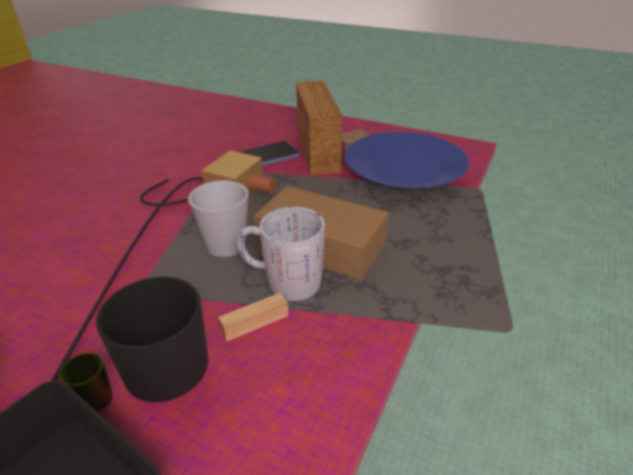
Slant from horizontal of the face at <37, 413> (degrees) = 90 deg
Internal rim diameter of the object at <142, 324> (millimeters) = 101 millimetres
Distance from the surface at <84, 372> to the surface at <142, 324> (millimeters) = 80 millimetres
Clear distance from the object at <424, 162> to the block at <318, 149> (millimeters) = 10 millimetres
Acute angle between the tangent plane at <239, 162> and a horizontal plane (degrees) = 0 deg
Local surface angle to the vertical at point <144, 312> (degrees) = 3 deg
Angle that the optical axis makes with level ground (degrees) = 36 deg
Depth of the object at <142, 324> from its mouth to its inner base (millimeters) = 87 millimetres
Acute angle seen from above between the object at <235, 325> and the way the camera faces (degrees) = 60 deg
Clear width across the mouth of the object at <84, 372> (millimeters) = 40 millimetres
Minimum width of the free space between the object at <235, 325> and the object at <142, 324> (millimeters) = 25 millimetres
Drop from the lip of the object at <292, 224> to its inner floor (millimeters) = 98 millimetres
